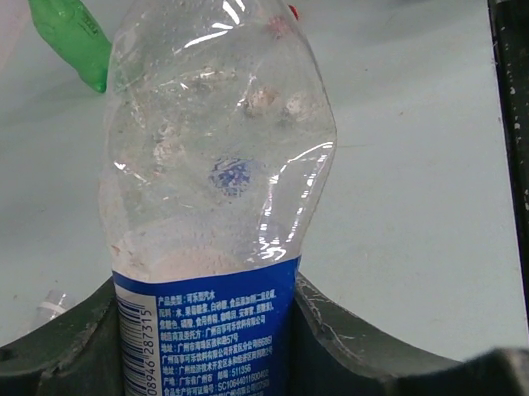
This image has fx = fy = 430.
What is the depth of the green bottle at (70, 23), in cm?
50.7
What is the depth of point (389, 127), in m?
0.360
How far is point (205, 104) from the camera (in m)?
0.096
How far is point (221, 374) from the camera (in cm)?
10.1
